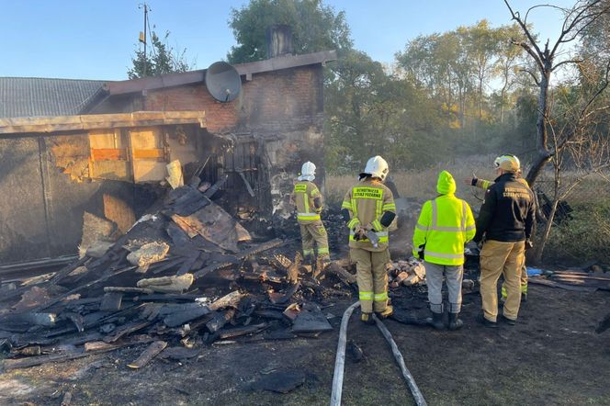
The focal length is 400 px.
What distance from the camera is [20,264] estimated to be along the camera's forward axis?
8633mm

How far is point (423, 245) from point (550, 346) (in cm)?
192

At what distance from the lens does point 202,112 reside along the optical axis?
10125 mm

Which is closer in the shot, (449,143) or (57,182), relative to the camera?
(57,182)

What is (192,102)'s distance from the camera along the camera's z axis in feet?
39.5

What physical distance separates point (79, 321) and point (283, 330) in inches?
117

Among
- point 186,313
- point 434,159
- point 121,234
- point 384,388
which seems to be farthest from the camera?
point 434,159

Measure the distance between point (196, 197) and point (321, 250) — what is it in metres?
3.16

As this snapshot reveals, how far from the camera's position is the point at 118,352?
511cm

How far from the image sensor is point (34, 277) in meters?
8.14

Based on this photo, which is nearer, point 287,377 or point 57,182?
point 287,377

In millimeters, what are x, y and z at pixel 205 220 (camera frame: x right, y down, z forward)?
(-2181, 392, 8859)

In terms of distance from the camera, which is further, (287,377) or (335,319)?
(335,319)

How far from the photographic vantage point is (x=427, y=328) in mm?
5520

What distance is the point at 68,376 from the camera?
179 inches

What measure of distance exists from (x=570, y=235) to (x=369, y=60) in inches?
680

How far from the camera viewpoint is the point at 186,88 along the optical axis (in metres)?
12.0

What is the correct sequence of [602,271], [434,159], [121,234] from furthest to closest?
[434,159]
[121,234]
[602,271]

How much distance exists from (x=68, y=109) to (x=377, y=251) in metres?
27.7

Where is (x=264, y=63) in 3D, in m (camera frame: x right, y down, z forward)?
(-1.27, -4.31, 12.55)

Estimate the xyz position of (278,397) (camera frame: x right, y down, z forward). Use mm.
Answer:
(-257, 1907, 3975)

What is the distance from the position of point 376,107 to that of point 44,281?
1988 cm

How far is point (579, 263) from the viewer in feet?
28.9
